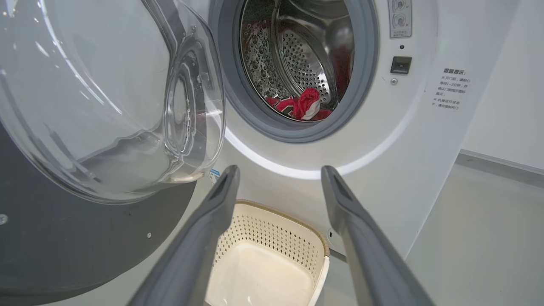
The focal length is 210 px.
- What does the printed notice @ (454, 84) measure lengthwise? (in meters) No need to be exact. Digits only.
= 0.04
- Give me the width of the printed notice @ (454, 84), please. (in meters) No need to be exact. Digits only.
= 0.03
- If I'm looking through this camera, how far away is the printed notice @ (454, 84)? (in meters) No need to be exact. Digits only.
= 0.22
